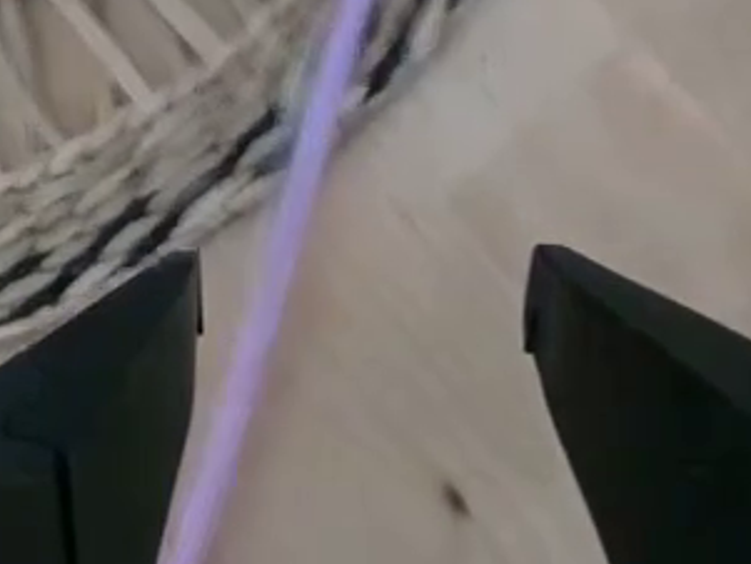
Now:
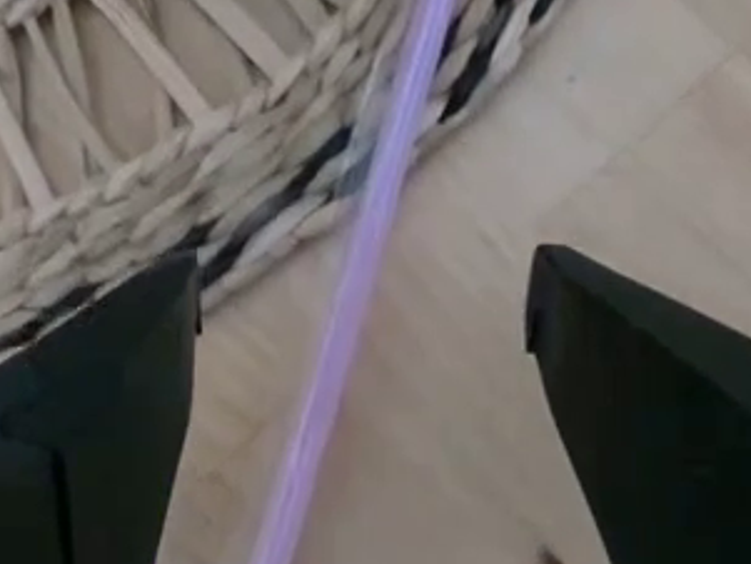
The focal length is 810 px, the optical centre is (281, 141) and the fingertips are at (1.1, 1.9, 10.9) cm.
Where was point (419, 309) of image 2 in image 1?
[341, 277]
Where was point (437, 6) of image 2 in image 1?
out of view
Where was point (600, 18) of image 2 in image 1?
[511, 3]
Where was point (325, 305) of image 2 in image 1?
[254, 274]
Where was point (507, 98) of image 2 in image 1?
[425, 81]
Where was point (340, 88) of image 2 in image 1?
[270, 71]
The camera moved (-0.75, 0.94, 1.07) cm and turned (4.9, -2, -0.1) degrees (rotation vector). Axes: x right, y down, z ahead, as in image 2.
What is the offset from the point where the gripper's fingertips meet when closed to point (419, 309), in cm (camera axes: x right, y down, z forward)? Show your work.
Match in image 1: (341, 277)
Lens distortion: small
Without the rotation = (341, 277) rotated by (-4.9, 2, 0.1) degrees = (371, 350)
Shift in x = 371 − 419 = -48 px
Pixels from centre = 371 − 281 = 90 px
Depth = (focal length × move right − pixels from centre × move ahead) / shift = (810 × (-0.75) − 90 × 1.07) / (-48) = (-607.5 − 96.3) / (-48) = -703.8 / (-48) = 14.7 cm
Right of the camera = (x − centre x) × depth / focal length = (419 − 281) × 14.7 / 810 = 2.5 cm
Down from the camera = (y − centre y) × depth / focal length = (309 − 141) × 14.7 / 810 = 3.0 cm
Offset = (right, down, depth) − fingertips = (2.5, 3.0, 14.7) − (1.1, 1.9, 10.9) = (1.4, 1.1, 3.8) cm
Would closing now pinch that exact spot? no
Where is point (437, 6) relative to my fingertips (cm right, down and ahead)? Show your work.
Match in image 1: out of view, so can't triangulate
Depth ≈ 14.4 cm
Right of the camera = (x − centre x) × depth / focal length = (437 − 281) × 14.4 / 810 = 2.8 cm
Down from the camera = (y − centre y) × depth / focal length = (6 − 141) × 14.4 / 810 = -2.4 cm
Offset = (right, down, depth) − fingertips = (2.8, -2.4, 14.4) − (1.1, 1.9, 10.9) = (1.7, -4.3, 3.5) cm
Would closing now pinch that exact spot? no
